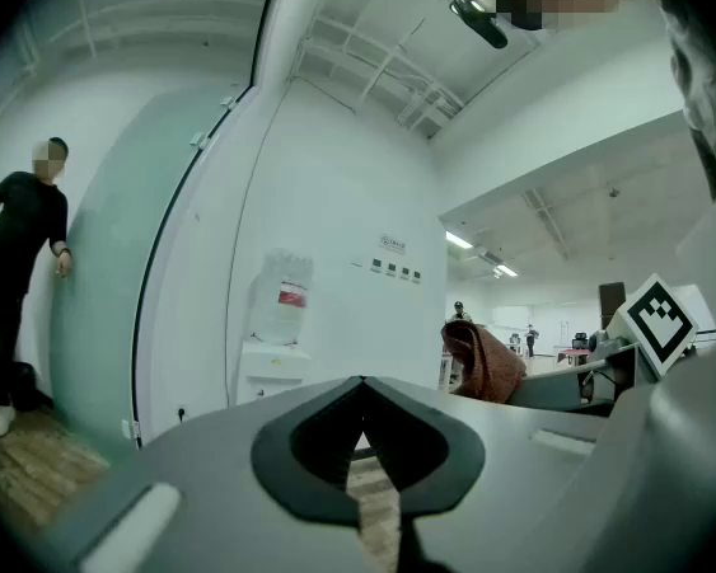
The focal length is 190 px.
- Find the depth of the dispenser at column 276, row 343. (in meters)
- 0.812 m
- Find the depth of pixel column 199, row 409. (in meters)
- 0.766 m
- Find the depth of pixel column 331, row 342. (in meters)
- 1.143 m
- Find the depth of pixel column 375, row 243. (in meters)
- 1.364 m
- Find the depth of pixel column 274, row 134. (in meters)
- 1.099 m
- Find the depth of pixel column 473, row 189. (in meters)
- 1.416 m
